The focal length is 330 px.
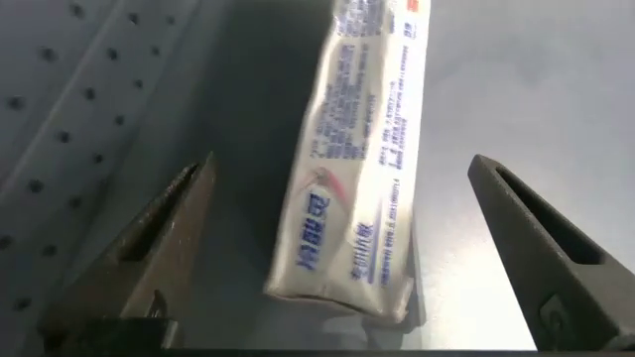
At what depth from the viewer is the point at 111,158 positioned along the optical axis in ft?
0.545

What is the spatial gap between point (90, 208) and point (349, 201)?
13.8cm

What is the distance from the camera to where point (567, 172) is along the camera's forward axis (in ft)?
0.528

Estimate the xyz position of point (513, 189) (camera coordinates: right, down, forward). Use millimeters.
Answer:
(63, 2, 104)

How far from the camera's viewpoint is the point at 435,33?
0.623 ft

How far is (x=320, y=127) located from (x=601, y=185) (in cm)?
15.1

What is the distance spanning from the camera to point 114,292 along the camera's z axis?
2.74 inches

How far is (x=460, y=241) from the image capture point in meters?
0.148

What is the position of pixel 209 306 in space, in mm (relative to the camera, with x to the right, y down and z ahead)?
(-47, 55, 142)

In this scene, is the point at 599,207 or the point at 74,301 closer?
the point at 74,301

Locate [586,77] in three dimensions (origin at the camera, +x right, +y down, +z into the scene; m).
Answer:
(0.153, -0.060, 0.182)

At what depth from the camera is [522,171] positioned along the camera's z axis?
0.160 m

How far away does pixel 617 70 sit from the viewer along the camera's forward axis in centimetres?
18.5

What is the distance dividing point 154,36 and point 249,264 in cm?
13.8

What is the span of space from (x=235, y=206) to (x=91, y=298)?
0.306 ft

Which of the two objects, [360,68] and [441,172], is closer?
[360,68]

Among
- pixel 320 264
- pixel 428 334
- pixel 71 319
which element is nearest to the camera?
pixel 71 319

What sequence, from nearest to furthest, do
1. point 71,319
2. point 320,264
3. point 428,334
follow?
point 71,319 → point 320,264 → point 428,334

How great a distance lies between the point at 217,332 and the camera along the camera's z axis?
5.43 inches

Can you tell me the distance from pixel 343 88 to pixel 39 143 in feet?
0.411

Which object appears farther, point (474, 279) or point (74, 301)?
point (474, 279)

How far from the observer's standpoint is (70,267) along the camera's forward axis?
15.3 centimetres

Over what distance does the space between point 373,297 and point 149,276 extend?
0.184 ft
